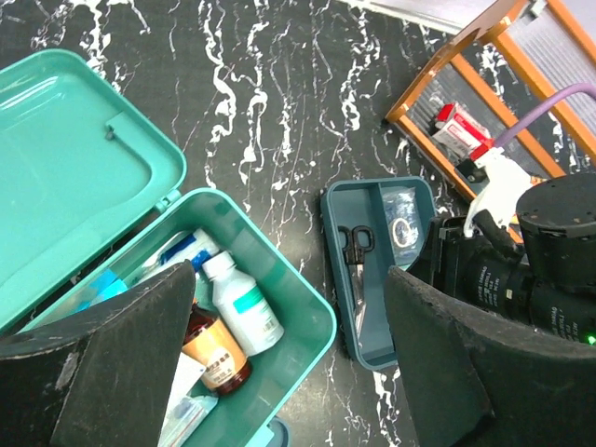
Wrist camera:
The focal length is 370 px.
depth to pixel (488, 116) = 0.57 metres
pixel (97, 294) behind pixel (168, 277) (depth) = 0.18 metres
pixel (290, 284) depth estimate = 0.30 metres
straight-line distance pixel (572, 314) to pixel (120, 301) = 0.27 metres
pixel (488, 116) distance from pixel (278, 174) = 0.37 metres
